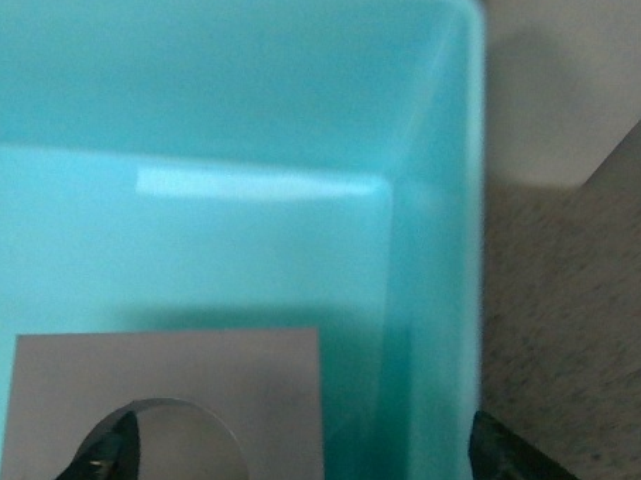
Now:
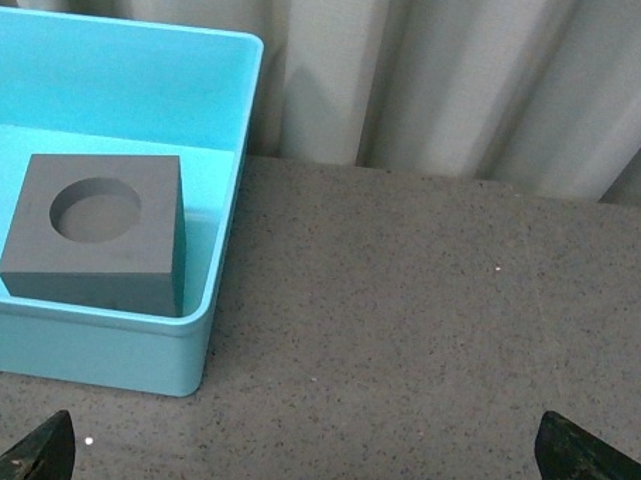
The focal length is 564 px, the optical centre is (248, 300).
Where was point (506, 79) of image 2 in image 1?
out of view
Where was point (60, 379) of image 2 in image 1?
out of view
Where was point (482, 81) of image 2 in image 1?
out of view
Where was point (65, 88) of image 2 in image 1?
[80, 95]
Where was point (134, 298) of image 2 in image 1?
out of view
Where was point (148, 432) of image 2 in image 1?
out of view
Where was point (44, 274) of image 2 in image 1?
out of view
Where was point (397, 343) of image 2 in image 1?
out of view
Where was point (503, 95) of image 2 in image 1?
out of view
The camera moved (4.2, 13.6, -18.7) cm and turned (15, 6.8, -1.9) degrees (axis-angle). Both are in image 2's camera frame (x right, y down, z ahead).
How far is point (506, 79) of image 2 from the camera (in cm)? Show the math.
Same point in image 1: out of view, so can't triangulate
Depth: about 39.6 cm
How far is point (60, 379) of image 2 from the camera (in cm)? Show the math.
Same point in image 1: out of view, so can't triangulate
Depth: about 33.1 cm
